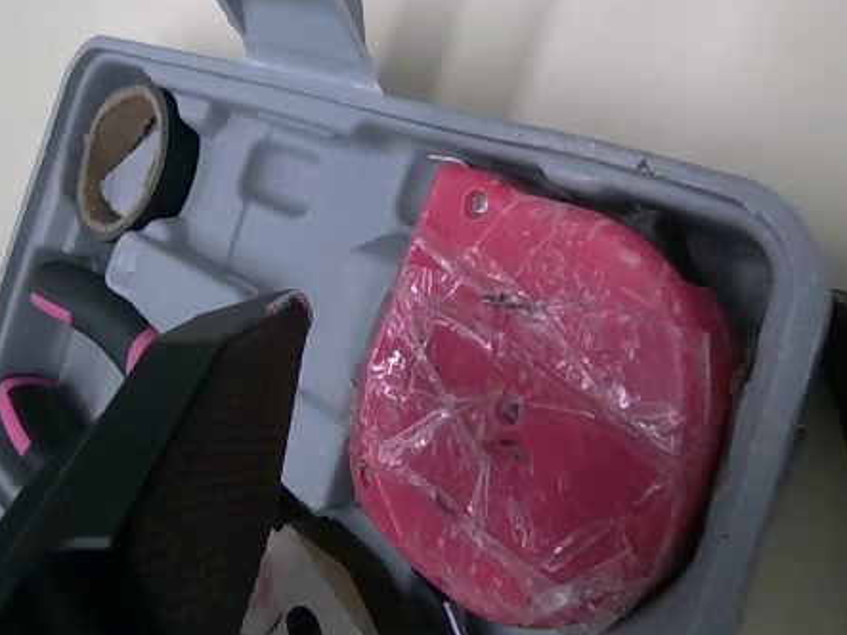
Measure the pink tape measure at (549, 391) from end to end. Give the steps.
Actual size ≈ 5.5 cm
Opposite edges: (470, 611), (611, 219)
Size in pixels = √((611 - 470)² + (611 - 219)²) = 417 px
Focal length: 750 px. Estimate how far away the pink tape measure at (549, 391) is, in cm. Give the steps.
Distance = focal length × actual size / size in pixels = 750 × 5.5 / 417 = 9.9 cm
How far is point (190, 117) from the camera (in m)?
0.18
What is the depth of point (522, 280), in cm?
10.3
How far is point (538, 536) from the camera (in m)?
0.09
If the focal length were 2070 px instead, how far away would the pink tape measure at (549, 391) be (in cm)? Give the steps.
Distance = focal length × actual size / size in pixels = 2070 × 5.5 / 417 = 27.3 cm
